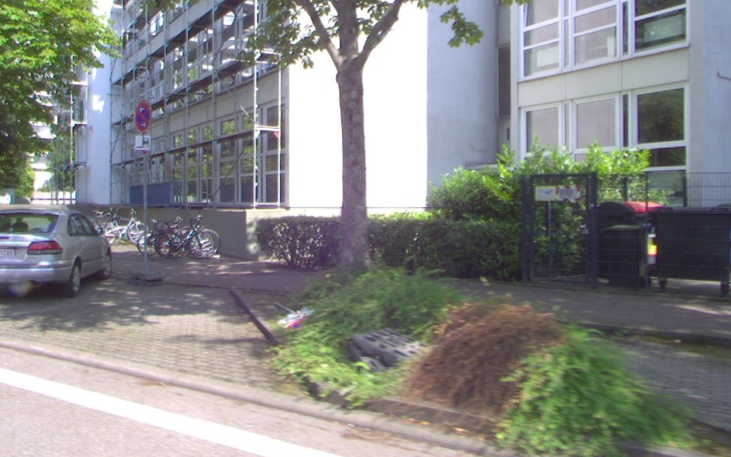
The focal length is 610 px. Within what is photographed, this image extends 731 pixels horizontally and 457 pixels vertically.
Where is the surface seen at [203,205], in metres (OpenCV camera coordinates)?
(-5.70, -0.78, 21.13)

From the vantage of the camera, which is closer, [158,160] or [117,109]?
[158,160]

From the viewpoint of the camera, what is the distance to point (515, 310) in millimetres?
9030

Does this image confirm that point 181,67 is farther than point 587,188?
Yes

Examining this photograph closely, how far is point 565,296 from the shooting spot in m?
10.3

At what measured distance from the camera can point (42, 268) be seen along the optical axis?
9.06 m

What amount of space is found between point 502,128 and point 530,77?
2295mm

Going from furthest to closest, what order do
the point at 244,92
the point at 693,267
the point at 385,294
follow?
1. the point at 244,92
2. the point at 693,267
3. the point at 385,294

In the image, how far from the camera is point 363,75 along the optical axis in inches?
316

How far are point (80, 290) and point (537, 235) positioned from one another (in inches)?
332

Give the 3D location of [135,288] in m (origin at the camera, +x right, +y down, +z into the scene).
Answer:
(-4.24, 1.06, 11.12)

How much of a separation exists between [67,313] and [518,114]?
14.5 metres

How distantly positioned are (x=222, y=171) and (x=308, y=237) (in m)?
8.58

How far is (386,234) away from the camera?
1244 cm

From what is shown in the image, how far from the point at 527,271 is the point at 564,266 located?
2078mm

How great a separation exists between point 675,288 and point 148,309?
8810mm

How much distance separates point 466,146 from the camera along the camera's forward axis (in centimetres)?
2008

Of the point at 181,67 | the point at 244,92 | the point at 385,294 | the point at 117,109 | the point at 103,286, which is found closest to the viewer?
the point at 385,294

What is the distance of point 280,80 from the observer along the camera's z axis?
16616 mm

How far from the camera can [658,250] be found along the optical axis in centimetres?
1042

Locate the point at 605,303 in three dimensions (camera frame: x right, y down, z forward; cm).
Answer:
(365, 109, 970)

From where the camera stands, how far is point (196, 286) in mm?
11548

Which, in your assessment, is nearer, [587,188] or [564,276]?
[587,188]
